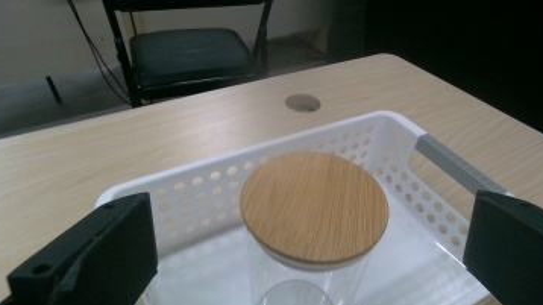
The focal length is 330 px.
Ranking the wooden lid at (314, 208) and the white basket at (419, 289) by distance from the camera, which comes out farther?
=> the white basket
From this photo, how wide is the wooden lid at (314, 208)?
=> 6.6 centimetres
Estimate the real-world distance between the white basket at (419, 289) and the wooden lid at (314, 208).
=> 16.4 centimetres
